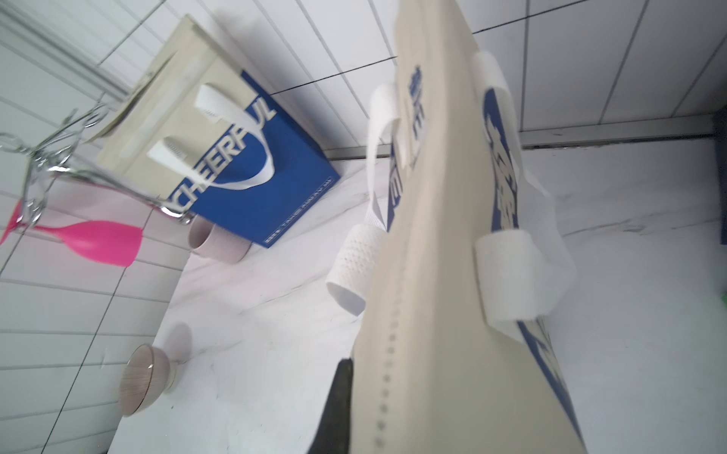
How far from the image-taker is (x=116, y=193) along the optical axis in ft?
1.867

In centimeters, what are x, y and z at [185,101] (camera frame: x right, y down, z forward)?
(-20.1, -14.0, 30.4)

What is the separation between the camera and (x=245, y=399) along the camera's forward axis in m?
0.412

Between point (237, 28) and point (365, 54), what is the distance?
17.8 centimetres

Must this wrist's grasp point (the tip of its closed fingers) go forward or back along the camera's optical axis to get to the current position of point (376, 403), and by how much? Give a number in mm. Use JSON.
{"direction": "back", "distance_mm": 43}

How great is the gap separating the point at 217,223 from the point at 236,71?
0.719 ft

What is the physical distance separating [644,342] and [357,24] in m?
0.402

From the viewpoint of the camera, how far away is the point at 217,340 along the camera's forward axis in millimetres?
492

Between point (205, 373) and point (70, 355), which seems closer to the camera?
point (205, 373)

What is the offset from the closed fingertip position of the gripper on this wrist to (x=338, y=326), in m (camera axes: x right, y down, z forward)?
(-0.023, 0.086, 0.279)

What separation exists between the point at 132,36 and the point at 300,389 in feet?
1.927

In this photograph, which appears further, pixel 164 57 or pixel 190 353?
pixel 190 353

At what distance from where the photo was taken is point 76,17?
1.370 feet

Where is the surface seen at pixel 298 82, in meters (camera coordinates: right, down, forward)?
(-0.087, -0.211, 0.397)

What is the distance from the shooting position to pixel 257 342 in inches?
17.36

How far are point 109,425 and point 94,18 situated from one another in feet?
2.603

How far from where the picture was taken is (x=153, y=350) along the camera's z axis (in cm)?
49.1

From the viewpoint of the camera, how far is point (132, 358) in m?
0.523

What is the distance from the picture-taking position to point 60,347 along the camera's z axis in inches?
20.63

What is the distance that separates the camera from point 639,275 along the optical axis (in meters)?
0.238

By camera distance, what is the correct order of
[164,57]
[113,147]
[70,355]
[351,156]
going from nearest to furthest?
[164,57], [113,147], [351,156], [70,355]

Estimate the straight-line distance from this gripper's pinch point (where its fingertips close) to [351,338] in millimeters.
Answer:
279

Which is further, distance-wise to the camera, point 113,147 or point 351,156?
point 351,156

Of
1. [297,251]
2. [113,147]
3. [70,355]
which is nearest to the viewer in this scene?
[113,147]

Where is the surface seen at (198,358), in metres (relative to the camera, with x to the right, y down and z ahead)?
(-0.307, 0.244, 0.502)

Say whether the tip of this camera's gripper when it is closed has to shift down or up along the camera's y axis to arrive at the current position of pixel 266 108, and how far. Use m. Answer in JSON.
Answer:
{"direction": "up", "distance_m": 0.198}

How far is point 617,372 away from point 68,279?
34.63 inches
